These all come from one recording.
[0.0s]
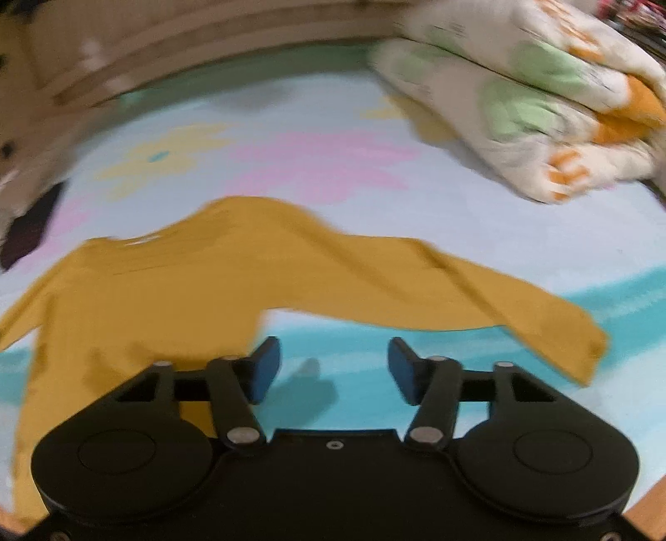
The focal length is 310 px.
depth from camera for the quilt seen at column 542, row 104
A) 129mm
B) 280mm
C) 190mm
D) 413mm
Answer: B)
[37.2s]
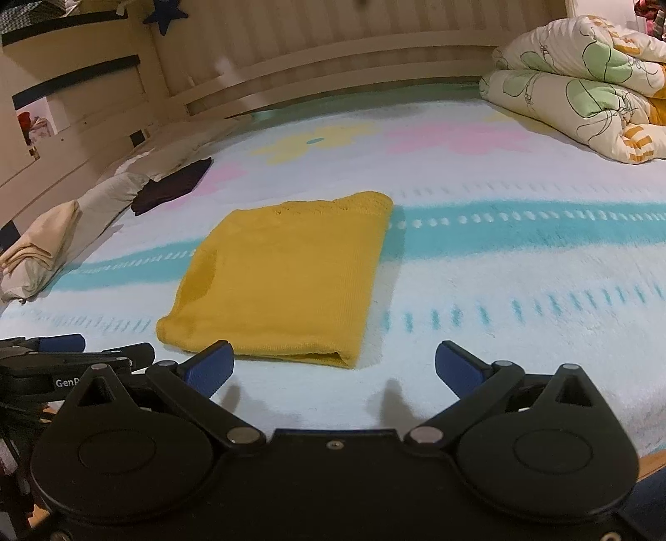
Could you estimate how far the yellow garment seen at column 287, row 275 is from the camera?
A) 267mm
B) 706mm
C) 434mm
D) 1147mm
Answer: A)
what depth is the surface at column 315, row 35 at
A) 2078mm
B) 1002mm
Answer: B)
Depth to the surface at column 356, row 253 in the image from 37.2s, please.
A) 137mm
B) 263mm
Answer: B)
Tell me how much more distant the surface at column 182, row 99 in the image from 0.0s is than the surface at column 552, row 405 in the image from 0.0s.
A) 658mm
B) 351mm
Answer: A)
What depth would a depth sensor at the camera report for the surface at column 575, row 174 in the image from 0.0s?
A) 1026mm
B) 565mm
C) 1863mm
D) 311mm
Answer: D)
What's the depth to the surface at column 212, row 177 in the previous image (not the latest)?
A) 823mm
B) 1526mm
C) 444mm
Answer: C)
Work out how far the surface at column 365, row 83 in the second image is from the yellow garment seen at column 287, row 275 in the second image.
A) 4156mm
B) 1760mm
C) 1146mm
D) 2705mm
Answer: C)
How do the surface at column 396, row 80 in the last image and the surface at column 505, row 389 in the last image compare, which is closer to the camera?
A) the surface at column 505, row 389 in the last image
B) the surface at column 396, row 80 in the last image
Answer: A)
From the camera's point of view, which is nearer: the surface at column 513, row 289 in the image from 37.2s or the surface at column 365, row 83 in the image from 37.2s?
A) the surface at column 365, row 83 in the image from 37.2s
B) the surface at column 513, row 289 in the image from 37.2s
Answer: B)
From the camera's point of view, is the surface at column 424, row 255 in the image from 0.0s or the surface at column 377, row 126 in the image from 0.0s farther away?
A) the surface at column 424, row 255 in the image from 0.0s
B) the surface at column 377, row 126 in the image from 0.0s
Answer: B)
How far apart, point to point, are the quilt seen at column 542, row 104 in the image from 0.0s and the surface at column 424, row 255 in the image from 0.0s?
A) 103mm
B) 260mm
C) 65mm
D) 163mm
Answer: B)
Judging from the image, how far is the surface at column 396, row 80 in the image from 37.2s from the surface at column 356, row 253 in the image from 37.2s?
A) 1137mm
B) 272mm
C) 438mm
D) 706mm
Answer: A)
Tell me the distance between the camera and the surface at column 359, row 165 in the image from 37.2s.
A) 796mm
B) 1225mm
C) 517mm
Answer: C)
